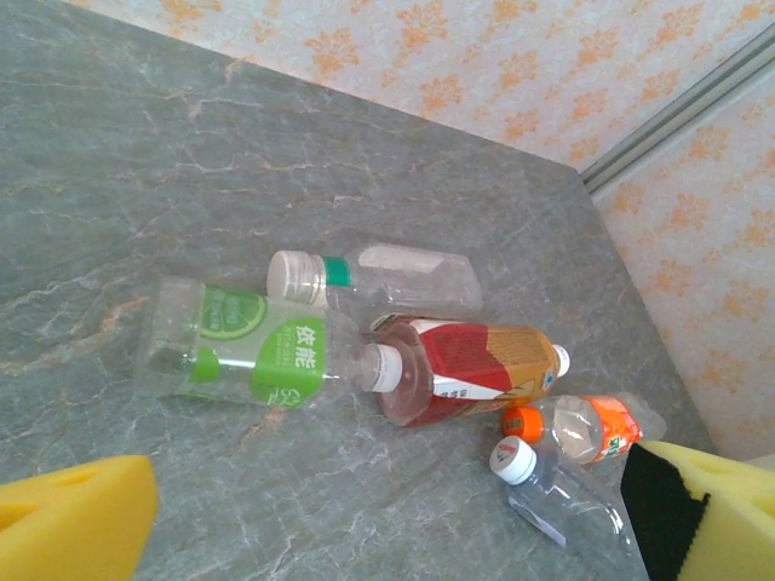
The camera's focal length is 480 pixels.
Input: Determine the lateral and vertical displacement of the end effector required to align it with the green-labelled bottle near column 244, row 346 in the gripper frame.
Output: Left by 7.7 cm, down by 6.6 cm.
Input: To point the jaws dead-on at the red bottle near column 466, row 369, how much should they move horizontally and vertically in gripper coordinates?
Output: Right by 5.3 cm, down by 11.6 cm.
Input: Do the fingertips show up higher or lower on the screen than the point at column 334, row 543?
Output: Higher.
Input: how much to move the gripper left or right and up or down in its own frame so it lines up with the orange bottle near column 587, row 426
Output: Right by 16.5 cm, down by 19.9 cm.
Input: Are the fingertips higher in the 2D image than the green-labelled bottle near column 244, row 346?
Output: No.
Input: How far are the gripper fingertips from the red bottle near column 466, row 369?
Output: 23.6 cm.
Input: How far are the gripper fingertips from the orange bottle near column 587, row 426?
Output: 35.0 cm.
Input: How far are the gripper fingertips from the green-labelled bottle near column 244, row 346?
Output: 17.9 cm.
